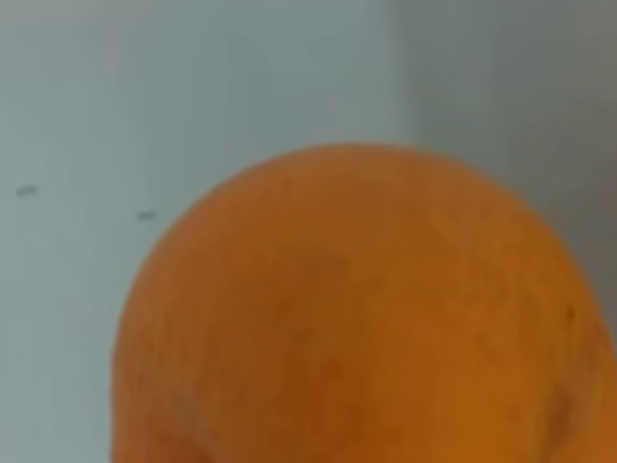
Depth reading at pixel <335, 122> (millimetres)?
315 mm from the camera.
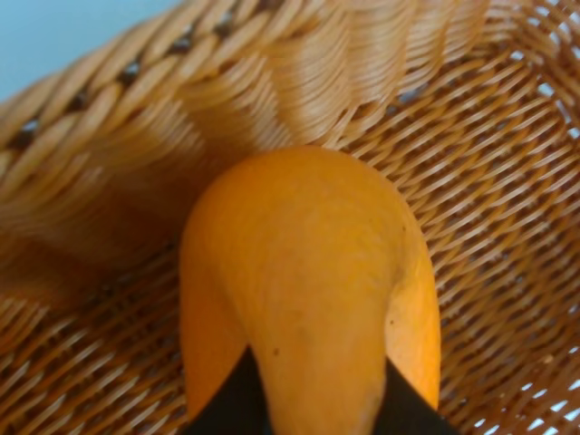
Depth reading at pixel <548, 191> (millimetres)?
210 mm from the camera.
